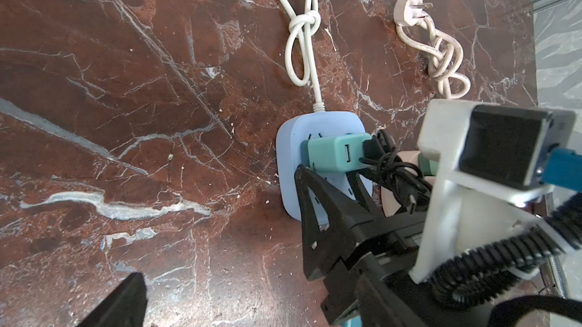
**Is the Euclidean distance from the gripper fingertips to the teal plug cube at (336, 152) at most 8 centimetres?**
Nope.

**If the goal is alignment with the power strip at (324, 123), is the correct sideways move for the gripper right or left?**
Right.

